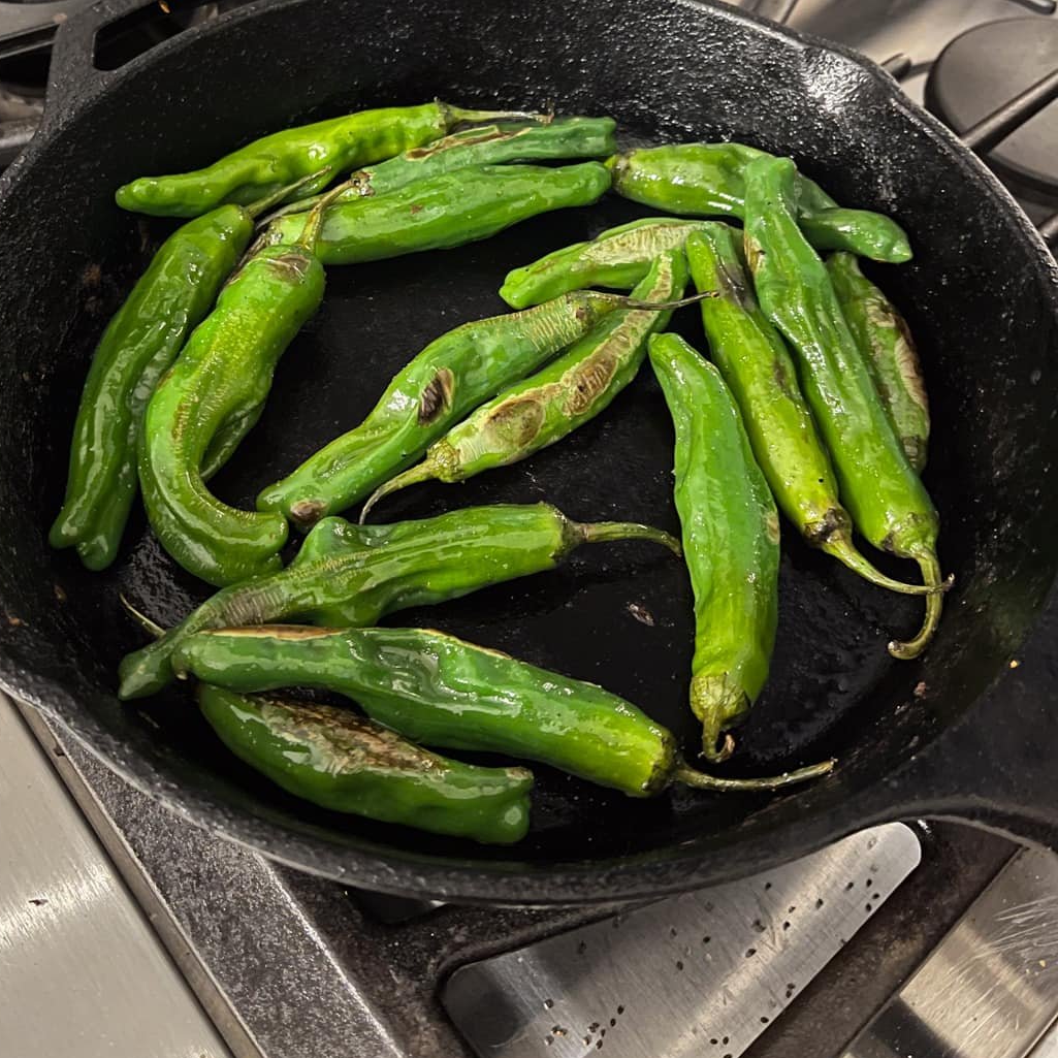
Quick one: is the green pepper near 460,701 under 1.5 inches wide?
yes
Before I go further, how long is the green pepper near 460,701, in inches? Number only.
5.4
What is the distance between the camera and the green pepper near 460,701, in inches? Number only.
13.1
